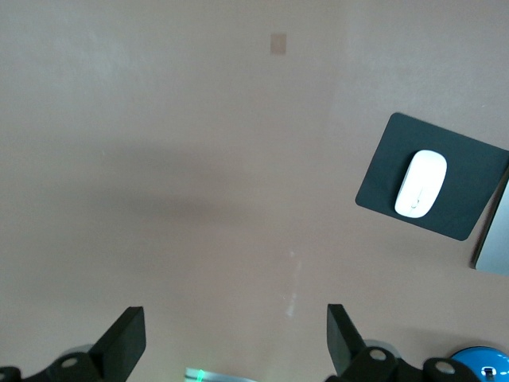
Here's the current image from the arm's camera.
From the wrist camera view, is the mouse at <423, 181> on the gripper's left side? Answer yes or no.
no
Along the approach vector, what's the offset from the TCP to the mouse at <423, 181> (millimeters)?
roughly 320 mm
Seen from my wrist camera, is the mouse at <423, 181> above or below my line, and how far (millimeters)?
55 mm up
